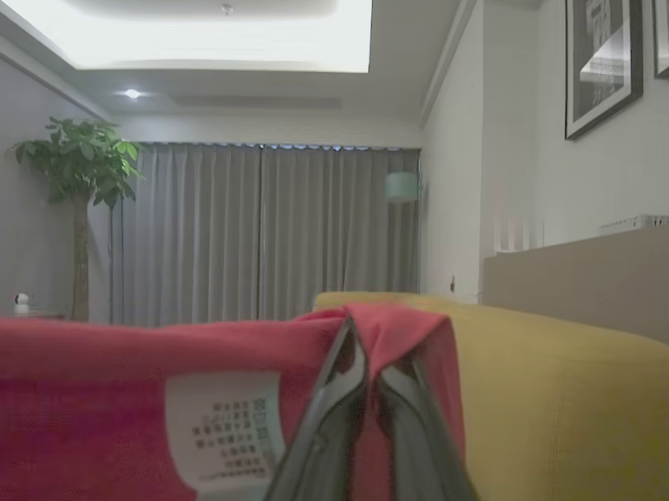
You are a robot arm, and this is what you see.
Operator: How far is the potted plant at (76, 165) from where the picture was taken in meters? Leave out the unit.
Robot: 3.15
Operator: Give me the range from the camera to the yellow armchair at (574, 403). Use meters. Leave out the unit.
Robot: 0.53
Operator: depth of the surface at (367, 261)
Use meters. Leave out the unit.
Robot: 3.88
